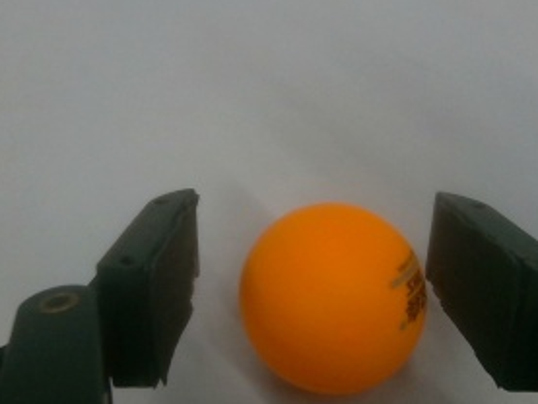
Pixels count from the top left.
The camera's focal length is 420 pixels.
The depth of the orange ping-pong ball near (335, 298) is 8.2 centimetres.
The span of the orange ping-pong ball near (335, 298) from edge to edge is 3.8 centimetres.
